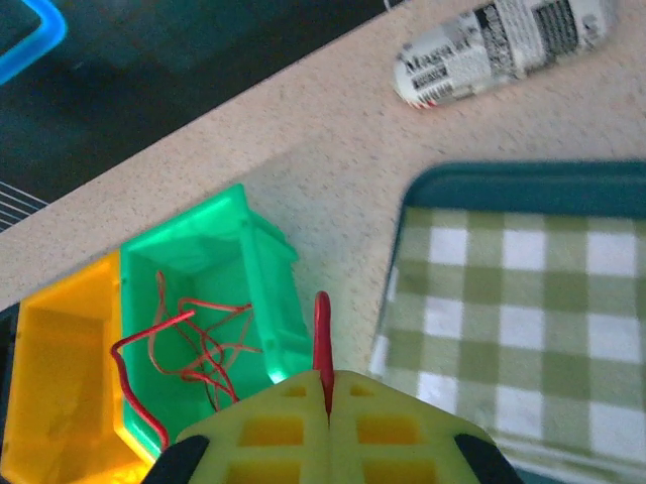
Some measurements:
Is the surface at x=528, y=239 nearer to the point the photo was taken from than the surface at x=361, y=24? Yes.
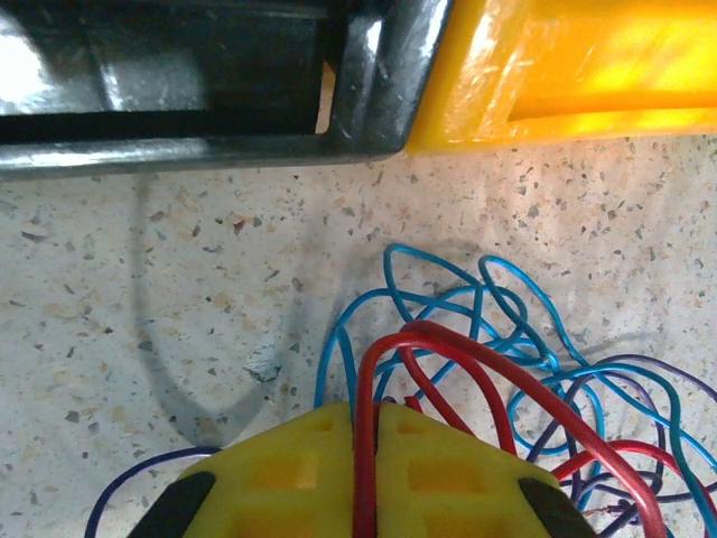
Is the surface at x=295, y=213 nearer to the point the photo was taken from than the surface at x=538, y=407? Yes.
